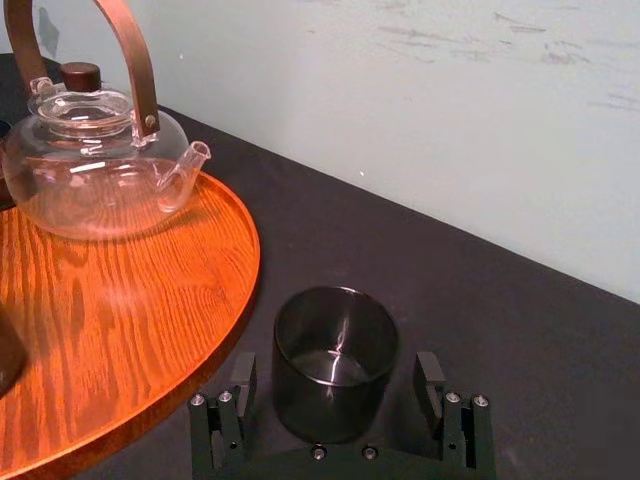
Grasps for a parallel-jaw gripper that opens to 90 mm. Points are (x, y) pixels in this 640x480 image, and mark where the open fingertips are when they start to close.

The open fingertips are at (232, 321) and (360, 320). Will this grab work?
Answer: No

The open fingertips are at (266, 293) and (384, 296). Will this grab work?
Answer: No

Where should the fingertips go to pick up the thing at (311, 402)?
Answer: [[255, 346], [408, 381]]

